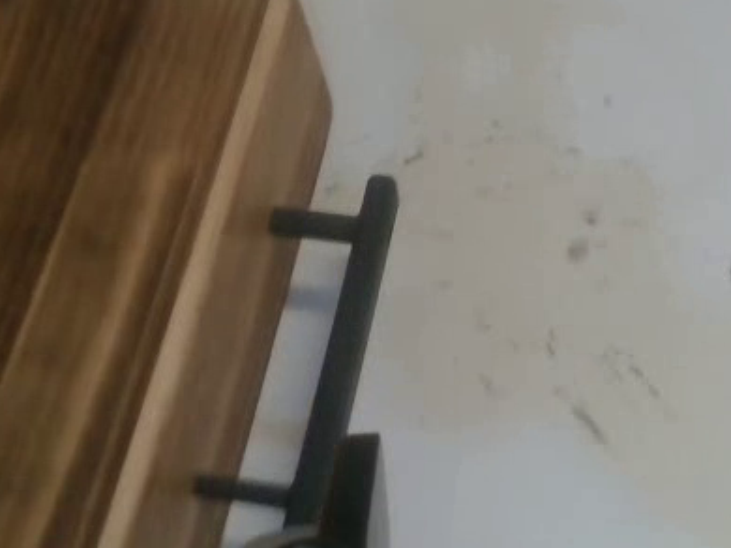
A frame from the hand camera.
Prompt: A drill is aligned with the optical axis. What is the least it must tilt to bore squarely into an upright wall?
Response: 61°

